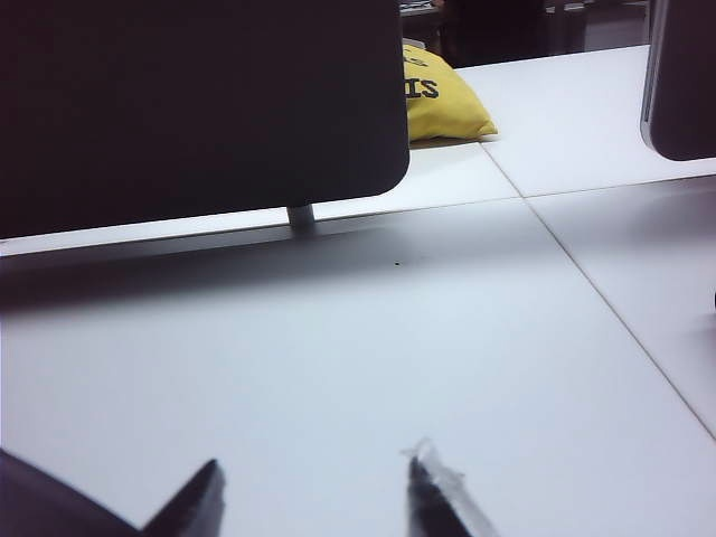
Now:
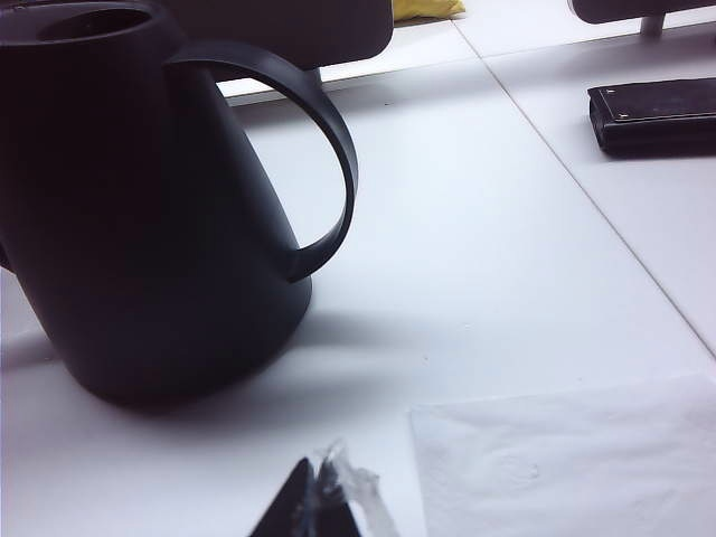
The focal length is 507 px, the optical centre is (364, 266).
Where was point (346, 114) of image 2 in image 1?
[343, 275]
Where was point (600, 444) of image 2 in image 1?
out of view
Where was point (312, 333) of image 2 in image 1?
out of view
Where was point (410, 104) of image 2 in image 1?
[431, 265]
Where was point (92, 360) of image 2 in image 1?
out of view
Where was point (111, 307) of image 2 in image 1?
out of view
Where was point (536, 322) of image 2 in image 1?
out of view
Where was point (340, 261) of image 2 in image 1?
out of view
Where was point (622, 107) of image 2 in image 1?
out of view
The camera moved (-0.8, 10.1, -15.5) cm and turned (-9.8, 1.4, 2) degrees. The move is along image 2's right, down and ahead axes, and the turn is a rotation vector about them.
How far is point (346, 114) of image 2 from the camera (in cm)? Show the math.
Match in image 1: (343, 275)
Lens distortion: small
Corrected for the turn = (343, 275) rotated by (9.8, -1.4, -2) degrees = (329, 189)
Parallax in y = 189 - 114 = 75 px
Pixels from centre = 189 - 266 = -77 px
Depth = (focal length * move down - pixels from centre * move ahead) / parallax = (507 * 10.1 - (-77) * (-15.5)) / 75 = (5120.7 - 1193.5) / 75 = 3927.2 / 75 = 52.4 cm
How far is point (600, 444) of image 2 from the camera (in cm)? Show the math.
Match in image 1: out of view, so can't triangulate
Depth by eye ≈ 21.3 cm
